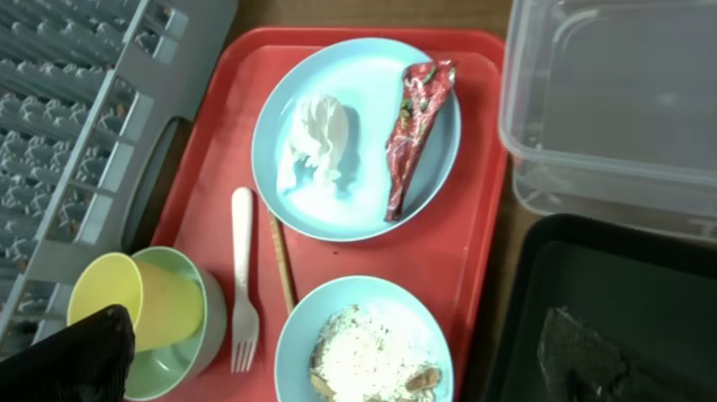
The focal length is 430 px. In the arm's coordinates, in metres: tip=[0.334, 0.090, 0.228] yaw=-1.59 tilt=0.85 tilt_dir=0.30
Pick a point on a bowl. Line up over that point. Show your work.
Bowl: pixel (362, 291)
Going straight down, the gripper lands at: (441, 331)
Error right in the picture: about -0.055 m
Error up in the picture: about 0.027 m
Picture right, in the arm's axes = (cos(yaw), sin(yaw)) = (cos(-1.59), sin(-1.59)) = (-0.019, -1.000)
Picture up, in the arm's axes = (-sin(yaw), cos(yaw)) = (1.000, -0.019)
Move = error right * picture right + error up * picture up = -0.055 * (-0.019, -1.000) + 0.027 * (1.000, -0.019) = (0.028, 0.054) m
Goal = tip + move = (0.334, 0.090) + (0.028, 0.054) = (0.362, 0.144) m
Length of the move = sqrt(0.028^2 + 0.054^2) = 0.061 m
Lined up to begin with (within 0.02 m)? 0.061 >= 0.02, so no
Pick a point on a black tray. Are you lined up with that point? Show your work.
Black tray: pixel (659, 291)
Going straight down, the gripper lands at: (441, 331)
Error right in the picture: about 0.133 m
Error up in the picture: about 0.024 m
Picture right, in the arm's axes = (cos(yaw), sin(yaw)) = (cos(-1.59), sin(-1.59)) = (-0.019, -1.000)
Picture up, in the arm's axes = (-sin(yaw), cos(yaw)) = (1.000, -0.019)
Move = error right * picture right + error up * picture up = 0.133 * (-0.019, -1.000) + 0.024 * (1.000, -0.019) = (0.021, -0.133) m
Goal = tip + move = (0.334, 0.090) + (0.021, -0.133) = (0.355, -0.043) m
Length of the move = sqrt(0.021^2 + (-0.133)^2) = 0.135 m
Lined up (within 0.02 m)? 0.135 >= 0.02, so no
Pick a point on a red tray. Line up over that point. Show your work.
Red tray: pixel (429, 255)
Going straight down, the gripper lands at: (441, 331)
Error right in the picture: about -0.010 m
Error up in the picture: about 0.054 m
Picture right, in the arm's axes = (cos(yaw), sin(yaw)) = (cos(-1.59), sin(-1.59)) = (-0.019, -1.000)
Picture up, in the arm's axes = (-sin(yaw), cos(yaw)) = (1.000, -0.019)
Move = error right * picture right + error up * picture up = -0.010 * (-0.019, -1.000) + 0.054 * (1.000, -0.019) = (0.054, 0.009) m
Goal = tip + move = (0.334, 0.090) + (0.054, 0.009) = (0.388, 0.099) m
Length of the move = sqrt(0.054^2 + 0.009^2) = 0.055 m
Lined up to begin with (within 0.02 m)? 0.055 >= 0.02, so no
